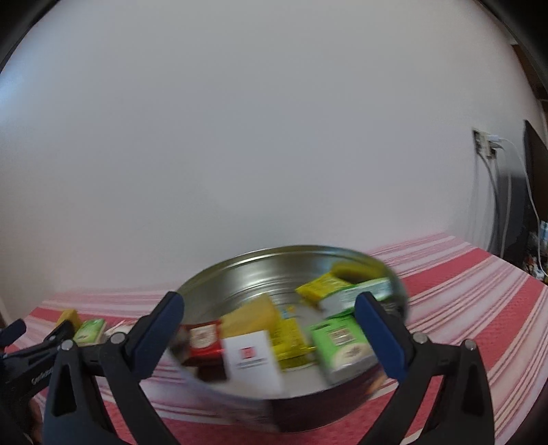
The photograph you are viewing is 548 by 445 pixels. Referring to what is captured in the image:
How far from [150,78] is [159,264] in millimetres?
388

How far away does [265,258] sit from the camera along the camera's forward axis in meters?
0.34

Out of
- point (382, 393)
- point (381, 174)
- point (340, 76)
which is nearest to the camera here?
point (382, 393)

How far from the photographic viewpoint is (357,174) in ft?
1.21

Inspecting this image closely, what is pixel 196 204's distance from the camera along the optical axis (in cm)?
36.8

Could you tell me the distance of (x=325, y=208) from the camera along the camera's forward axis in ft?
1.27

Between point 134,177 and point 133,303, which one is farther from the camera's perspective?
point 133,303

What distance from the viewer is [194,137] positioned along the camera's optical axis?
12.97 inches

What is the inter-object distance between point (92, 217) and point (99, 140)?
0.575 ft

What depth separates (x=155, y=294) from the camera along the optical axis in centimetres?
41.8

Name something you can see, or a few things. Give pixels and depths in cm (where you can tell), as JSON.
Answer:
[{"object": "tin", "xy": [239, 270], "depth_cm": 33.0}, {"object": "red sachet", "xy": [204, 339]}, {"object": "wall socket", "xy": [484, 143]}, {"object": "white box", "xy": [252, 359]}, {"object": "green packet", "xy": [344, 345]}]

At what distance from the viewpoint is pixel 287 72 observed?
11.69 inches

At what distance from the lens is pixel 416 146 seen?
35.7cm

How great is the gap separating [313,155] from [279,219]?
0.444 ft

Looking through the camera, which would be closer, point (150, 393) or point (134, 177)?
point (150, 393)

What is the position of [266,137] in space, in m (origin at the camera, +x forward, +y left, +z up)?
(0.340, 0.003, 0.171)

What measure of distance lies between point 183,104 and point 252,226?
267 mm

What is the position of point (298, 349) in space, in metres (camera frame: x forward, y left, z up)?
(0.210, -0.034, -0.129)
